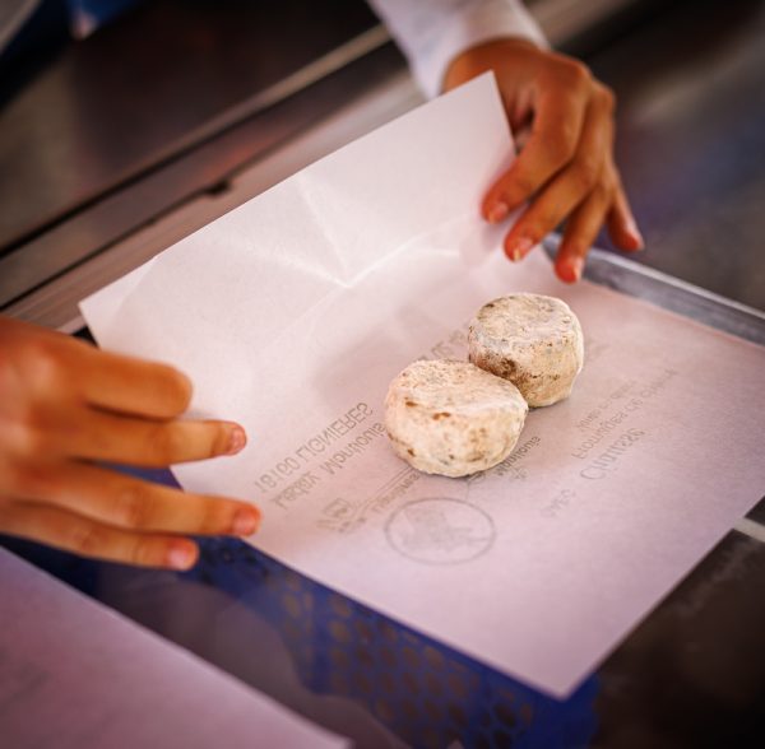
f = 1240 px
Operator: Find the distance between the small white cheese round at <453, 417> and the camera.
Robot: Roughly 44.5 centimeters.
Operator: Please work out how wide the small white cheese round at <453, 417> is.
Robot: Roughly 5.0 centimeters.
